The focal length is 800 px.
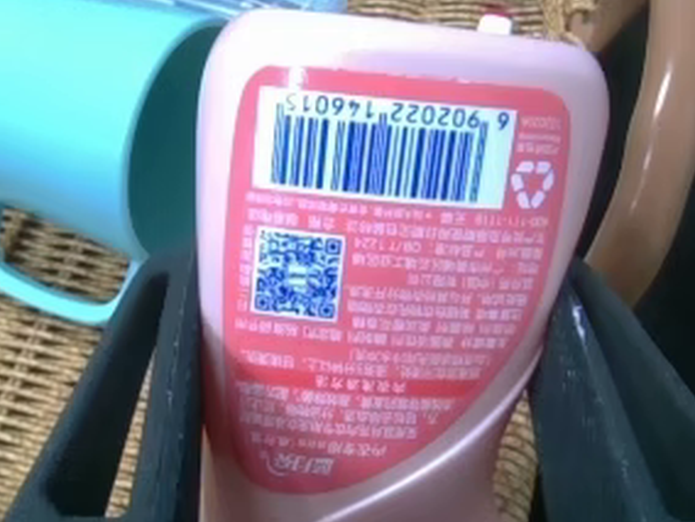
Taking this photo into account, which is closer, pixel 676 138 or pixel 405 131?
pixel 405 131

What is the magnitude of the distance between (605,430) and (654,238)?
0.07 metres

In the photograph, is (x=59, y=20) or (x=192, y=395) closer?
(x=192, y=395)

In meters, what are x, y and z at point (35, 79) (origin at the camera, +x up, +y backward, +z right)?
(0.052, -0.227, -0.090)

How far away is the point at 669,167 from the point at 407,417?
7.9cm

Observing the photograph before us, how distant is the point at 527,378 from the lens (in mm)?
109

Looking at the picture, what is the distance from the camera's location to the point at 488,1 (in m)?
0.33

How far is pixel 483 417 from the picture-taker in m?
0.11

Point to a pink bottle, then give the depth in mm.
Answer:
(373,322), 100 mm

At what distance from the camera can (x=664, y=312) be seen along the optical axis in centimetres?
26.9

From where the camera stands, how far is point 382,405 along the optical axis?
10.4 cm

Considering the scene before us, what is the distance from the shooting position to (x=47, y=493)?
0.08 meters

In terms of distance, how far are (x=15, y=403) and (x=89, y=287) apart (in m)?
0.05

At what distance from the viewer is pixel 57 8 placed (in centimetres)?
24.0

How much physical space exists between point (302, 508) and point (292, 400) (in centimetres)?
1.7

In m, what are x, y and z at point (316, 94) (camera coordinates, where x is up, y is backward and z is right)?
(0.019, -0.093, -0.004)

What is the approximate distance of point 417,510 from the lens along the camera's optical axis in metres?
0.11

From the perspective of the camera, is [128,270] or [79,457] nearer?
[79,457]
